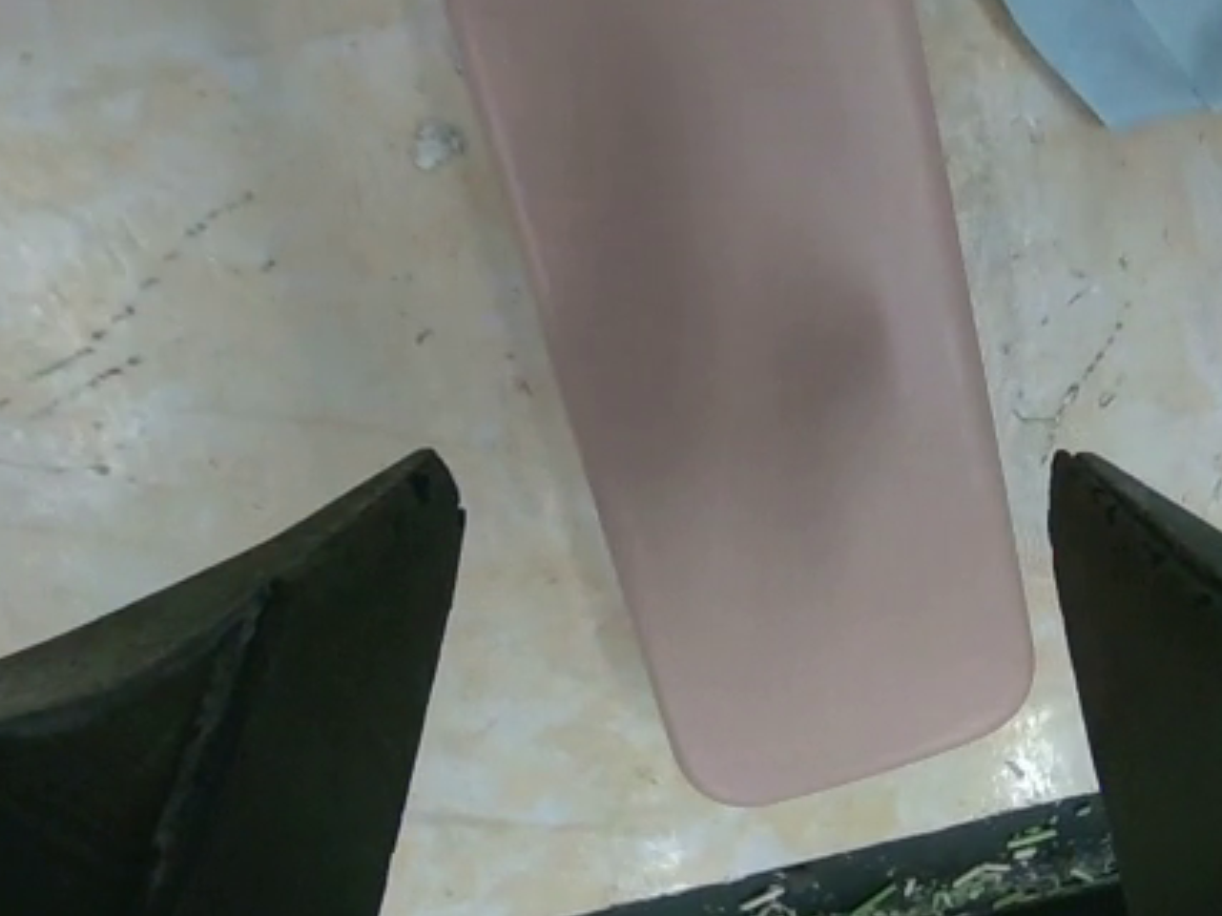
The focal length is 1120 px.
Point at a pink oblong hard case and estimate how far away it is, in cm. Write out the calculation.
Position in the image: (685, 21)
Edges: (555, 368), (959, 258)
Apparent span = √((959 - 555)² + (368 - 258)²) = 419 px
True span ≈ 6.7 cm
Distance from the camera = focal length · true span / apparent span = 1120 · 6.7 / 419 = 17.9 cm
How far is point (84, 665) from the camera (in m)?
0.081
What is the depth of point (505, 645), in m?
0.219
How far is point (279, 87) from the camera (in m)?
0.186
